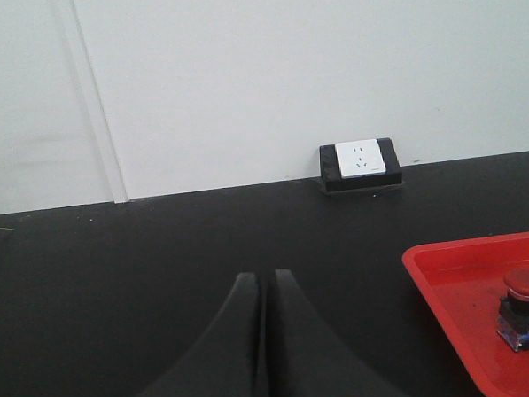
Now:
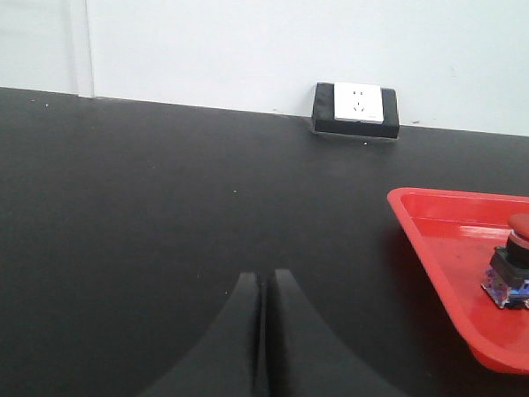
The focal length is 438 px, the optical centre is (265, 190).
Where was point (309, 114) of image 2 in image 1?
[318, 175]
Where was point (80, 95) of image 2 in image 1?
[115, 201]
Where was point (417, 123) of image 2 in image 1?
[418, 161]
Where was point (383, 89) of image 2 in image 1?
[379, 140]
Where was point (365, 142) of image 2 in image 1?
[374, 194]
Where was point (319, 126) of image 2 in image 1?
[329, 187]
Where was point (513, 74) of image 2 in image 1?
[496, 101]
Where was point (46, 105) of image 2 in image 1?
[90, 219]
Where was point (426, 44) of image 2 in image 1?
[409, 94]
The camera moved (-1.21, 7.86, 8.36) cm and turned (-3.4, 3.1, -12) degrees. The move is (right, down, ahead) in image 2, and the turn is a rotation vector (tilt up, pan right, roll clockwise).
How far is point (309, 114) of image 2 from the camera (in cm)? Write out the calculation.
In image 1: (318, 175)
Lens distortion: small
With the camera's turn undone = (318, 175) rotated by (3.4, -3.1, 12) degrees = (299, 158)
Shift in y = 158 - 114 = 44 px
Pixels from centre = 158 - 190 = -32 px
Depth = (focal length * move down - pixels from centre * move ahead) / shift = (438 * 7.86 - (-32) * 8.36) / 44 = (3442.68 - (-267.52)) / 44 = 3710.2 / 44 = 84.3 cm
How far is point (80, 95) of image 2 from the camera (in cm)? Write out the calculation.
In image 1: (115, 201)
Lens distortion: small
With the camera's turn undone = (115, 201) rotated by (3.4, -3.1, 12) degrees = (92, 140)
Shift in y = 140 - 95 = 45 px
Pixels from centre = 140 - 190 = -50 px
Depth = (focal length * move down - pixels from centre * move ahead) / shift = (438 * 7.86 - (-50) * 8.36) / 45 = (3442.68 - (-418)) / 45 = 3860.68 / 45 = 85.8 cm
